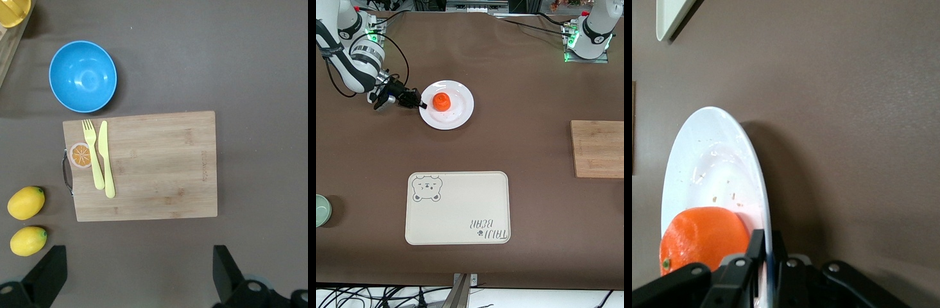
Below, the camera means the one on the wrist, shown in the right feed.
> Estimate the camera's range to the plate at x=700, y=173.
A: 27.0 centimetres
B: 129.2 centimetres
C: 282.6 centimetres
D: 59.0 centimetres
A: 27.0 centimetres
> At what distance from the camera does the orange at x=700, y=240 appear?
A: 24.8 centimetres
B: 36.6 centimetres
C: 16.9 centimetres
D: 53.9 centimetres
C: 16.9 centimetres
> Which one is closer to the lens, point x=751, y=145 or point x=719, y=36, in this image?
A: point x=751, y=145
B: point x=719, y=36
A: point x=751, y=145
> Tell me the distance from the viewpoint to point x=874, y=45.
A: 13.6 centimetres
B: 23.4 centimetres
A: 13.6 centimetres
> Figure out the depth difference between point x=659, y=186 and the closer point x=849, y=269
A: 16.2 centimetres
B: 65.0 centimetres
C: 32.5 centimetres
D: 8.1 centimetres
C: 32.5 centimetres
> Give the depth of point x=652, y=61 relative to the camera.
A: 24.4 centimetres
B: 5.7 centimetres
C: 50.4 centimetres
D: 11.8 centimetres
C: 50.4 centimetres
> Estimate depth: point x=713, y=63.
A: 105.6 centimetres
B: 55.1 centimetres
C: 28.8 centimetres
C: 28.8 centimetres
